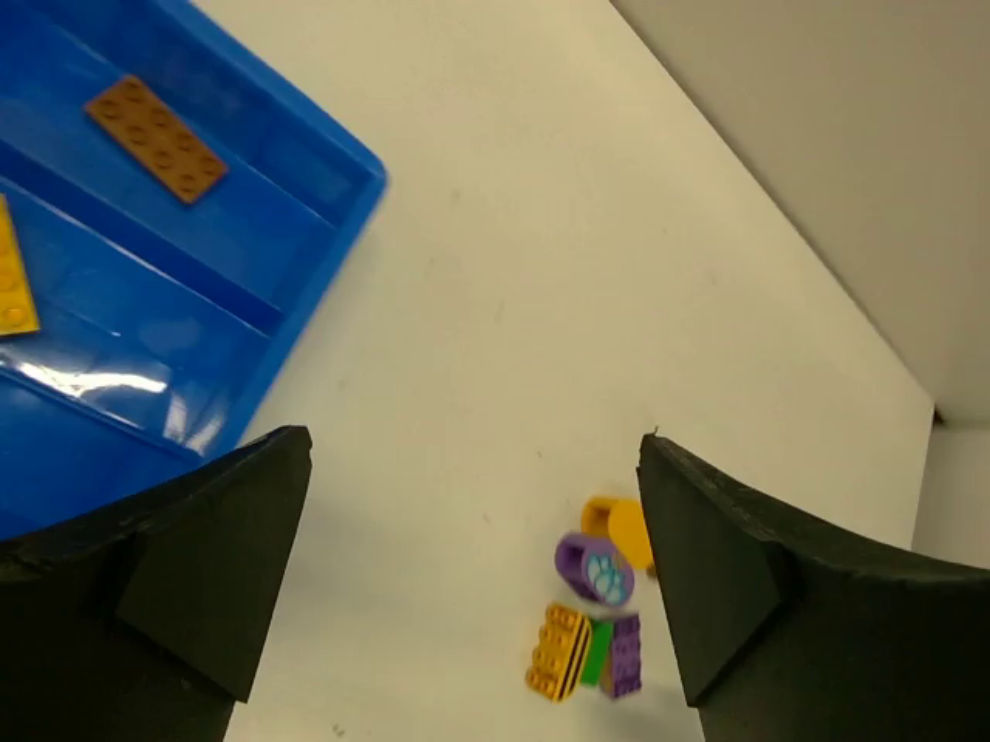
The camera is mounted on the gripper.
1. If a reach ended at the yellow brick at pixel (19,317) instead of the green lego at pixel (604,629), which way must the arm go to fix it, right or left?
Right
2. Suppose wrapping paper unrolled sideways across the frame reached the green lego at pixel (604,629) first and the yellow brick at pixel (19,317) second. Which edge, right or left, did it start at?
Right
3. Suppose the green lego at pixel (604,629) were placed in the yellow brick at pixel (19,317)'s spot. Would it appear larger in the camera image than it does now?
Yes
